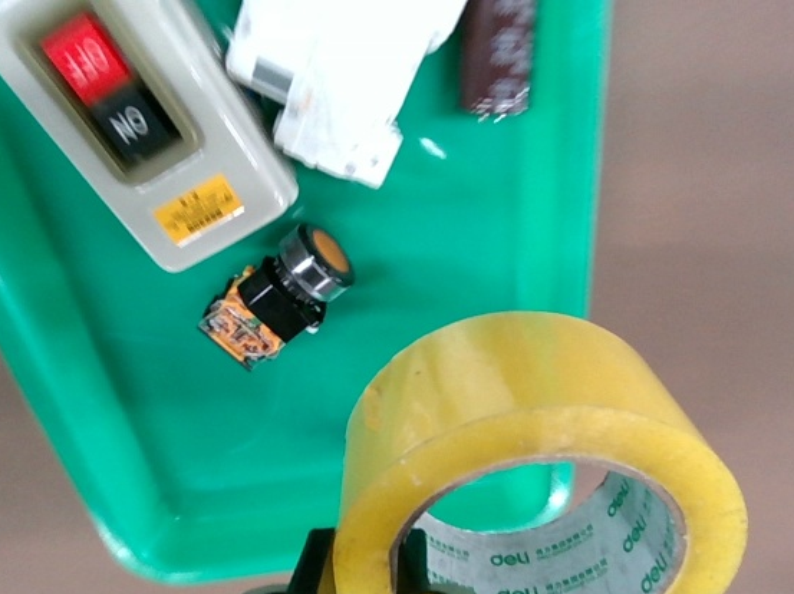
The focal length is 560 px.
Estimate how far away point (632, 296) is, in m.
0.290
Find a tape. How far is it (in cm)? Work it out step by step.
Location: (501, 390)
Endpoints: (344, 481), (738, 488)
Span in the image = √((738 - 344)² + (488 - 481)²) = 394 px
True span ≈ 9.9 cm
Depth = focal length · true span / span in the image = 560 · 9.9 / 394 = 14.1 cm
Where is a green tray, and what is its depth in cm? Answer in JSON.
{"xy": [201, 462], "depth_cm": 31.9}
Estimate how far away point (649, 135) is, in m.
0.248
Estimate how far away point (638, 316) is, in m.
0.297
